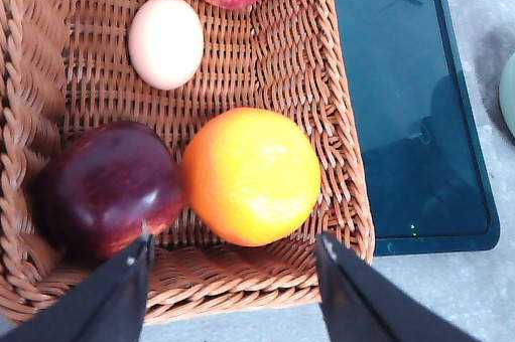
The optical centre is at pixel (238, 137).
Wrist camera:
<question>Please state where the egg is relative to the camera as three numbers (x, y, z) in centimetres, using axes x right, y down, z forward.</question>
<answer>(-4.2, -6.1, 26.4)</answer>
